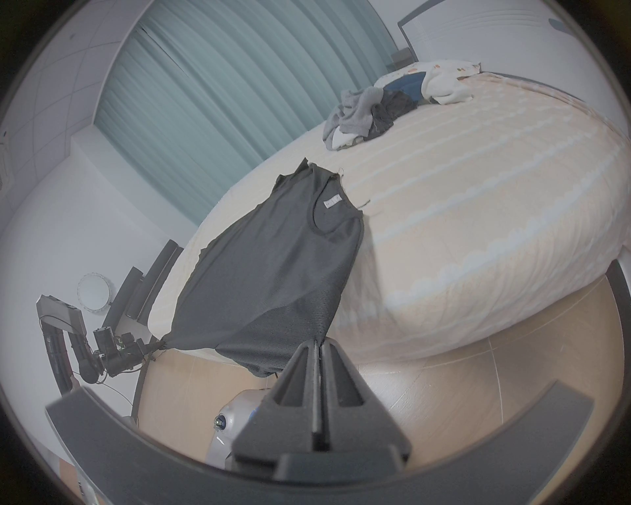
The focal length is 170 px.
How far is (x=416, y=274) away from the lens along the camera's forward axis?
15.0cm

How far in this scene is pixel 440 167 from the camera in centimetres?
20.5

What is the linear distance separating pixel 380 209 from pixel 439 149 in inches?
6.89

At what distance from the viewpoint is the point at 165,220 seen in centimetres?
195.8

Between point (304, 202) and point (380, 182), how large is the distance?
159mm

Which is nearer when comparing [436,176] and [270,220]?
[436,176]

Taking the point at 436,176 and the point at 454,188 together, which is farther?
the point at 436,176

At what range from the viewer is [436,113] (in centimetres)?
31.0

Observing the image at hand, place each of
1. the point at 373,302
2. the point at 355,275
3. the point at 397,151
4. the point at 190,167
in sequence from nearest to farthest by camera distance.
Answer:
the point at 373,302 < the point at 355,275 < the point at 397,151 < the point at 190,167

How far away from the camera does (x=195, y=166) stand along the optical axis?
65.23 inches

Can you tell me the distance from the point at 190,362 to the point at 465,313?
1.657 meters

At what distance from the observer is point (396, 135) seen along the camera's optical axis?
33.9cm

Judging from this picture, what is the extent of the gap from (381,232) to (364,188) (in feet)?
0.375

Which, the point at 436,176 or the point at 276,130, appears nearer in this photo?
the point at 436,176

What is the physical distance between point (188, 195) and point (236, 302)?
8.288ft

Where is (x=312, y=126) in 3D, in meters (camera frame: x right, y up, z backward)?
(-0.025, 1.206, -1.395)

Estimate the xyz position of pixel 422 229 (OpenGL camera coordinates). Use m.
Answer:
(0.119, 0.026, -0.169)

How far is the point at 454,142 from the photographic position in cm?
21.8

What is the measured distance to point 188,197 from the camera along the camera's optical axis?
2010 mm

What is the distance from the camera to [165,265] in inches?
72.48

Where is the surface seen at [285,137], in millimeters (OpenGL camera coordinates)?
(-291, 1143, -1485)

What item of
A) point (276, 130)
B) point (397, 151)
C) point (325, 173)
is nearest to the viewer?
point (397, 151)

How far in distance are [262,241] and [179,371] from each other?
1.614 metres
